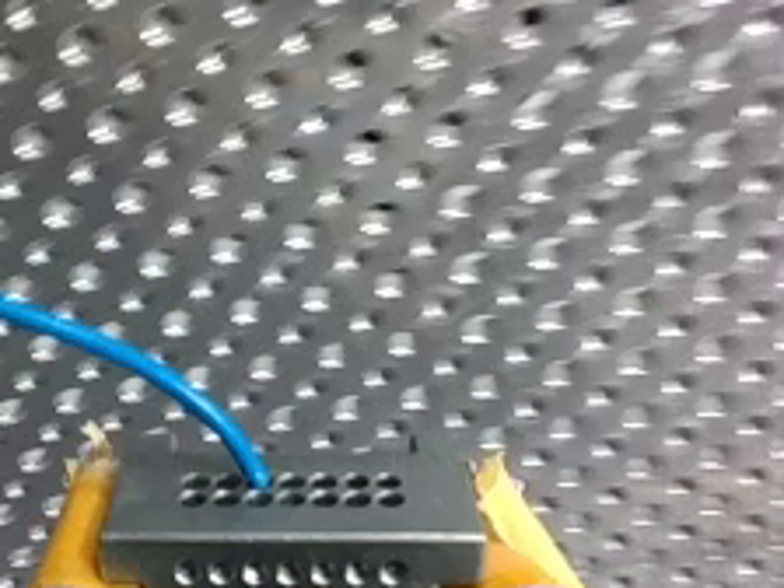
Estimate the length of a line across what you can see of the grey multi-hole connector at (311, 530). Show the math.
Physical span ≈ 4.0 cm
Endpoints: (106, 530), (481, 530)
Span in pixels = 481 - 106 = 375 px
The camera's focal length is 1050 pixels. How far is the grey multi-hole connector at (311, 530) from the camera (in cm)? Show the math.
Depth = focal length * physical span / span in pixels = 1050 * 4.0 / 375 = 11.2 cm
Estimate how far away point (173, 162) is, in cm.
26.3
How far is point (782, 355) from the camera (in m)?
0.286
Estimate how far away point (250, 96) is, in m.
0.252
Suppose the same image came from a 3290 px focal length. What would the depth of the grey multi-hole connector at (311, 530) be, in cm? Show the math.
Depth = focal length * physical span / span in pixels = 3290 * 4.0 / 375 = 35.1 cm
